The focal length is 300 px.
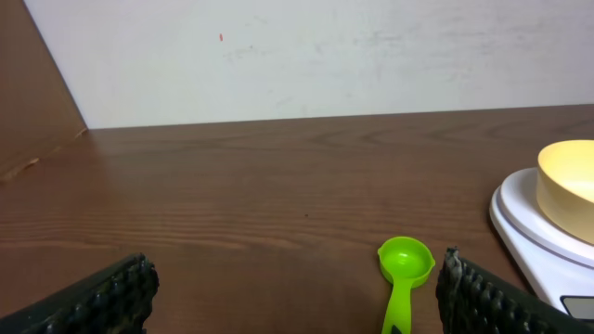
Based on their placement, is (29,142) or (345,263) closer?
(345,263)

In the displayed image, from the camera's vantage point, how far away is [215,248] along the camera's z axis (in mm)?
331

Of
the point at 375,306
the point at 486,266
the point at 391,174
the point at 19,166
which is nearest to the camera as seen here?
the point at 375,306

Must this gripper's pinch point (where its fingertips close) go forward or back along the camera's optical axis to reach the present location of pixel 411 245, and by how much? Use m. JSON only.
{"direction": "forward", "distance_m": 0.186}

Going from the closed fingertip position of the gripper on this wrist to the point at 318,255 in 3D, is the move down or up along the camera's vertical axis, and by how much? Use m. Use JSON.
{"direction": "down", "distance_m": 0.057}

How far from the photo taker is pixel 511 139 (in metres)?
0.471

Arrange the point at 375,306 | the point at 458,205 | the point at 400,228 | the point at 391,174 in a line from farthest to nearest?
the point at 391,174 > the point at 458,205 > the point at 400,228 > the point at 375,306

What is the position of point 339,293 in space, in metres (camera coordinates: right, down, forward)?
(0.036, 0.113, 0.270)

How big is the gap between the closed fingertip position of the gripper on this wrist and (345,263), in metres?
0.217

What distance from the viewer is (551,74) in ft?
1.752

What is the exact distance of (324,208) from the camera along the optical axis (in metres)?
0.372

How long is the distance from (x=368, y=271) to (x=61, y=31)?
68.7 centimetres

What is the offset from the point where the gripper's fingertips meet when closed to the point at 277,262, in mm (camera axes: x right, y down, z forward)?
(-21, 63, 213)

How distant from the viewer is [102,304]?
74mm

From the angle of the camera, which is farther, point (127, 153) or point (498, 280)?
point (127, 153)

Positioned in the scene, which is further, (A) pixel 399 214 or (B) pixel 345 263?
(A) pixel 399 214

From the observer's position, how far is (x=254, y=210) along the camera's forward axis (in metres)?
0.381

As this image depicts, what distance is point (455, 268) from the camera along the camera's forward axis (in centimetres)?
9.0

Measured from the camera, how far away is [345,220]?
350 millimetres

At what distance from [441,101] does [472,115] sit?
6.1cm

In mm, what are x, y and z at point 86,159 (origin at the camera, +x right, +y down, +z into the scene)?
(-388, -15, 546)

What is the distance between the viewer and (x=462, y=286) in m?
0.085

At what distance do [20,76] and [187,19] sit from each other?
316 mm

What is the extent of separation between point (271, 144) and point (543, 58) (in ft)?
1.636

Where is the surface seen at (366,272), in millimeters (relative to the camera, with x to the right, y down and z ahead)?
(64, 100, 287)

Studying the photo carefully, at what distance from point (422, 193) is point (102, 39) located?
2.050 feet

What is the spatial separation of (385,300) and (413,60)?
1.428 feet
